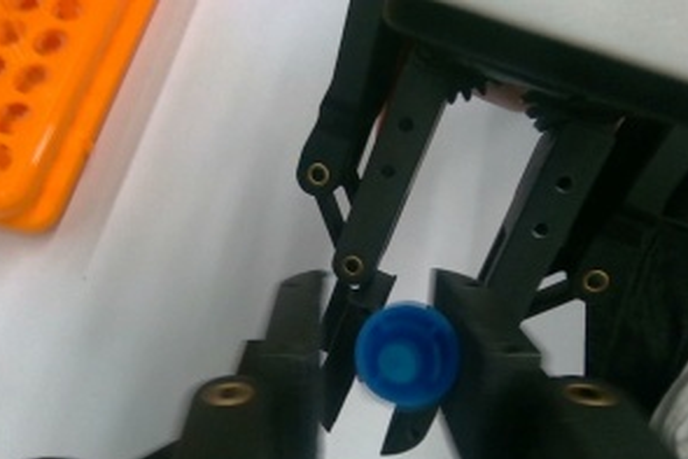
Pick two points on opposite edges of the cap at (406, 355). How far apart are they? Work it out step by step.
Physical span ≈ 1.9 cm
Endpoints: (382, 399), (434, 308)
Apparent span = √((434 - 382)² + (399 - 308)²) = 105 px
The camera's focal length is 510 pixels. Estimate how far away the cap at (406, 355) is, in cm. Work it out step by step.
Depth = focal length × physical span / apparent span = 510 × 1.9 / 105 = 9.2 cm
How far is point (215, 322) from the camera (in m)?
0.25
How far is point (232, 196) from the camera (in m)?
0.27
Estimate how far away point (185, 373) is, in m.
0.24
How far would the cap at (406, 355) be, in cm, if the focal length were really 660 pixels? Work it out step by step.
Depth = focal length × physical span / apparent span = 660 × 1.9 / 105 = 11.9 cm
